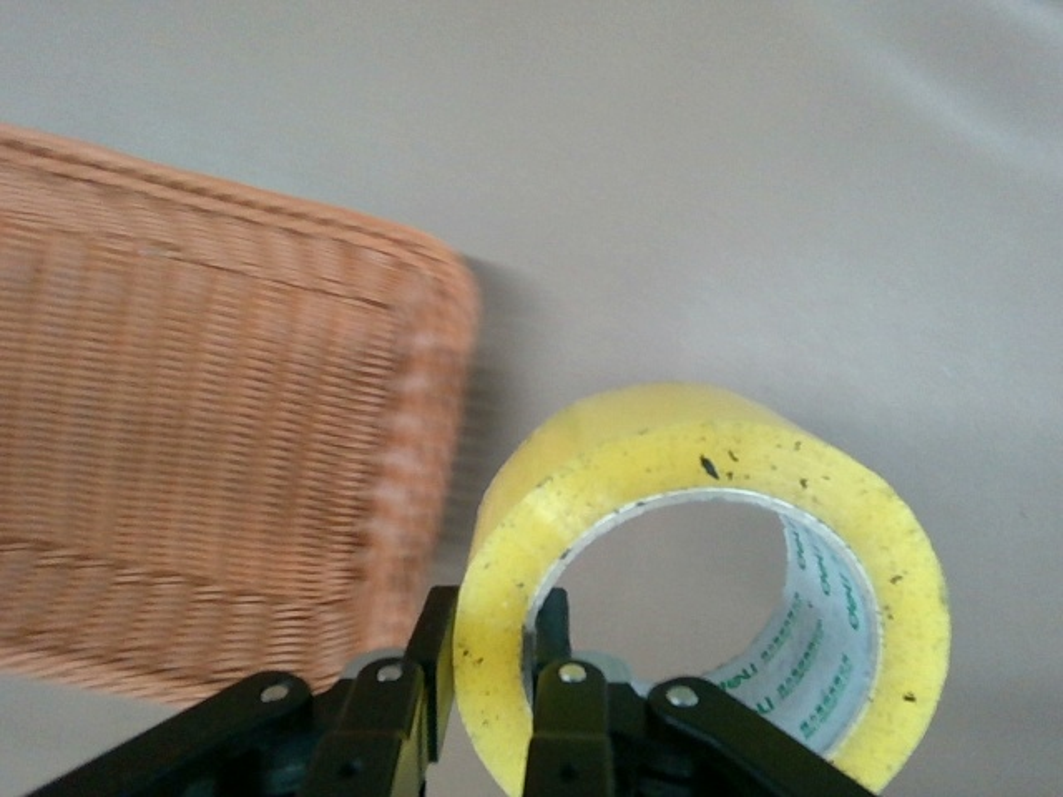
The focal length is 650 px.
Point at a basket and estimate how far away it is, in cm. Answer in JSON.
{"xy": [235, 361], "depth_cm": 33.9}
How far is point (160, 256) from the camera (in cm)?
32.9
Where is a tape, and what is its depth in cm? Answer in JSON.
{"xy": [847, 664], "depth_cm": 14.8}
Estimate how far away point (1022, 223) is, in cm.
35.7
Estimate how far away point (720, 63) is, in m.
0.337
